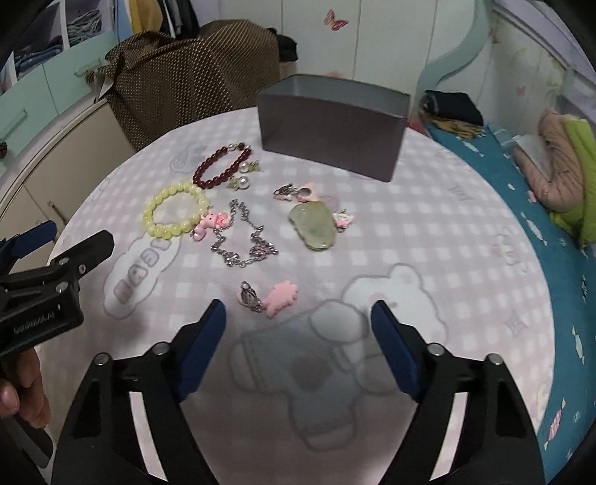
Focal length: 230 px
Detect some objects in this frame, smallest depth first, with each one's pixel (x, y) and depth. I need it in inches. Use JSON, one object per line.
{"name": "pink keychain charm", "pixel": [283, 294], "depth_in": 5.4}
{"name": "silver chain bracelet", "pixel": [261, 249], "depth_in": 6.3}
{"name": "green jade pendant", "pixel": [313, 222], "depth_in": 6.5}
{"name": "yellow bead bracelet", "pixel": [166, 232], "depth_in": 6.6}
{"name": "pink keychain charm", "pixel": [342, 220], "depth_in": 6.7}
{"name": "pink keychain charm", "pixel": [211, 220], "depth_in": 6.7}
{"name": "gray rectangular box", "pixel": [357, 127], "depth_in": 6.7}
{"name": "pink keychain charm", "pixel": [306, 193], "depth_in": 7.5}
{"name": "red bead bracelet", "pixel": [246, 151], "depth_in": 9.0}
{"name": "dark folded clothing", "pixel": [457, 106], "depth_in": 30.7}

